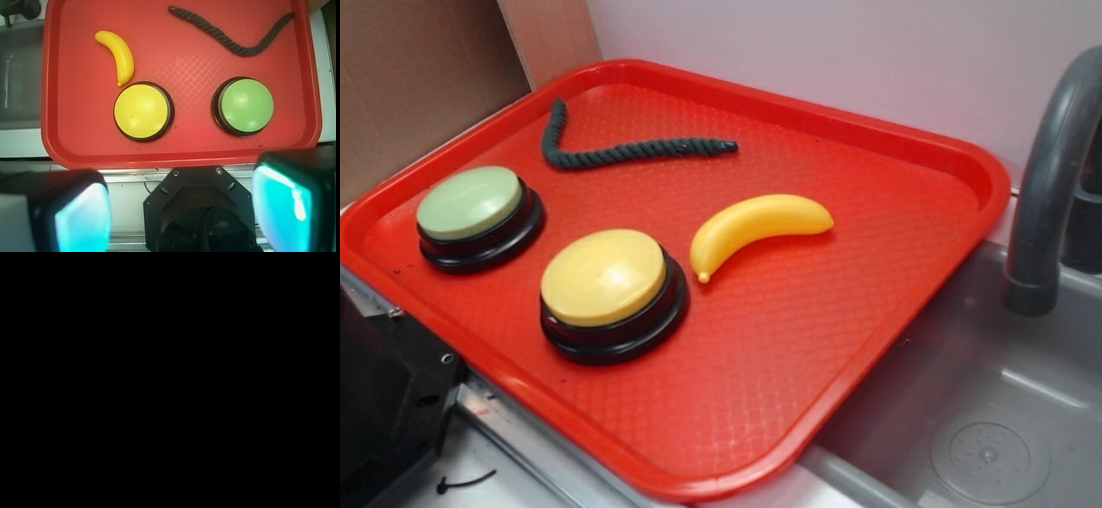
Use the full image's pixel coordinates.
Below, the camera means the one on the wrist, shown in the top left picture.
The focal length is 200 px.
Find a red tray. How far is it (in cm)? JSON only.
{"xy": [180, 144], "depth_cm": 29.4}
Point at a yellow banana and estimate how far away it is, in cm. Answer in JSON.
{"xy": [119, 54], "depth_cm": 28.5}
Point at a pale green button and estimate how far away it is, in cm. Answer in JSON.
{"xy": [246, 105], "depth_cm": 26.7}
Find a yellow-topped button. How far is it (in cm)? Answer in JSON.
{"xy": [142, 112], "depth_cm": 25.9}
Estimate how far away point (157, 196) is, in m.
0.268
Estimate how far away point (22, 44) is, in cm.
31.1
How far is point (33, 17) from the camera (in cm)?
31.5
